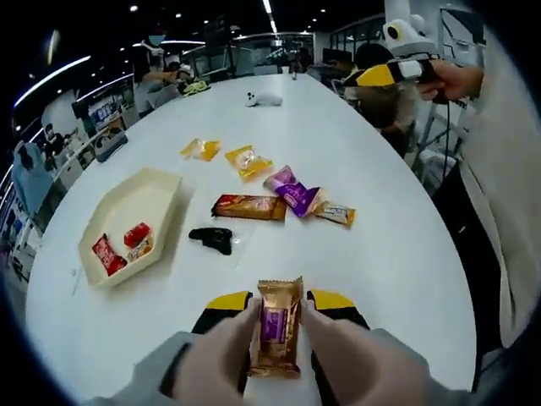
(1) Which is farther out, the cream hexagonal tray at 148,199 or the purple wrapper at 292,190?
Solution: The cream hexagonal tray
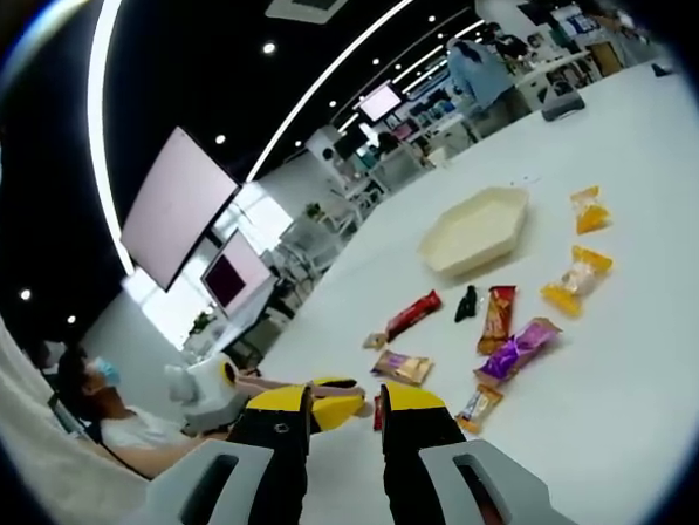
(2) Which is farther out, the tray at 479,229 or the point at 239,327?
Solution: The point at 239,327
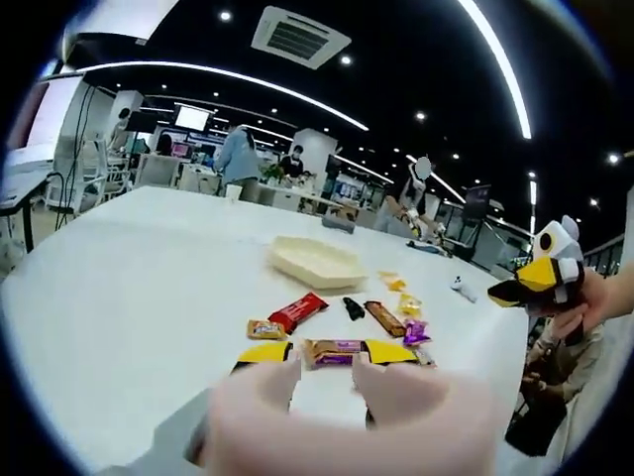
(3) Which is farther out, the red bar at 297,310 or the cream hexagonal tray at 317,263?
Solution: The cream hexagonal tray
